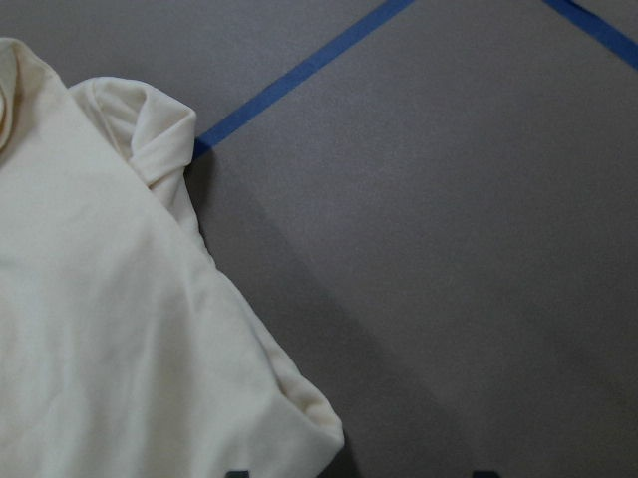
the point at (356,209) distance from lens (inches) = 7.9
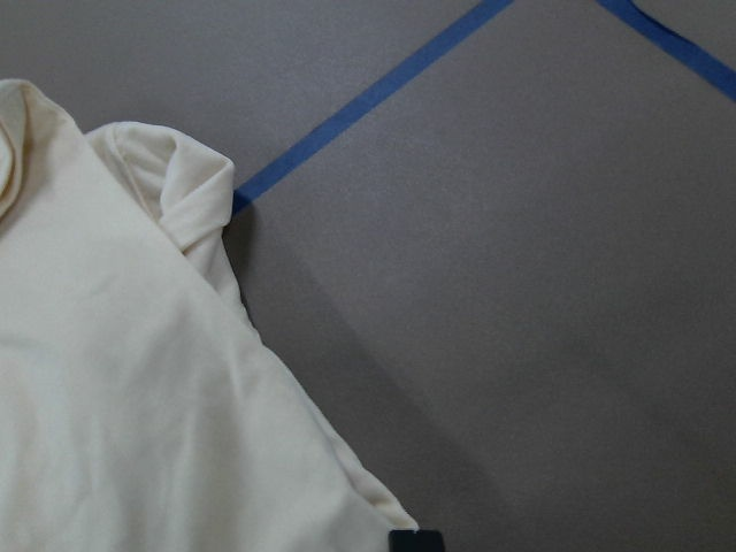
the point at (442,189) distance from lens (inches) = 8.3
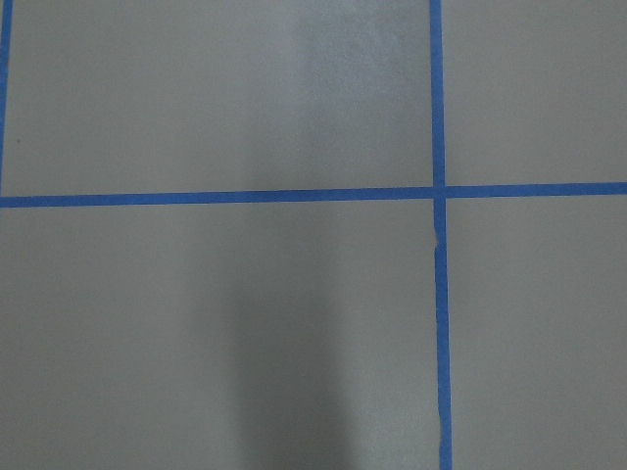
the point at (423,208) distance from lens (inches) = 14.9
